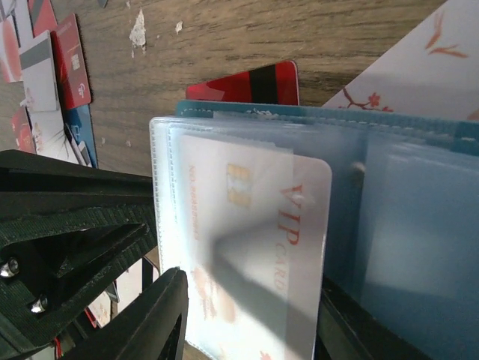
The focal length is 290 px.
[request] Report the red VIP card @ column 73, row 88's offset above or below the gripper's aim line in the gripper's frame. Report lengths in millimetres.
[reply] up by 44 millimetres
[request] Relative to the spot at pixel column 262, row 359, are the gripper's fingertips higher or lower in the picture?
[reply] higher
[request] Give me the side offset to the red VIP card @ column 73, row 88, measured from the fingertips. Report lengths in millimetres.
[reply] left by 116 millimetres
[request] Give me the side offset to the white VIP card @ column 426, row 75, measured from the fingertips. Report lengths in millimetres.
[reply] right by 42 millimetres
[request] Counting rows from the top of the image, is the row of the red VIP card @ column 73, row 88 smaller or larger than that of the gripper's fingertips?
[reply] smaller
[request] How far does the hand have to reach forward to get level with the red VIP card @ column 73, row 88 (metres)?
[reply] roughly 0.133 metres
